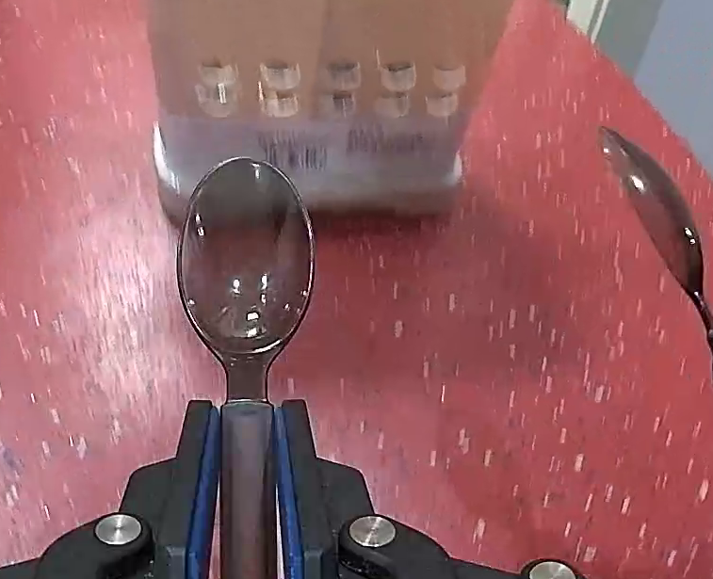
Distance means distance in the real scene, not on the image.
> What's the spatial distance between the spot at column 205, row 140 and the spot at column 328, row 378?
11 cm
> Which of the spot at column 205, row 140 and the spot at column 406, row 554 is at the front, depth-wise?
The spot at column 406, row 554
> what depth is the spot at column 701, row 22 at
50 cm
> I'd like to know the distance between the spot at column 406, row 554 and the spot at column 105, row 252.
22 cm
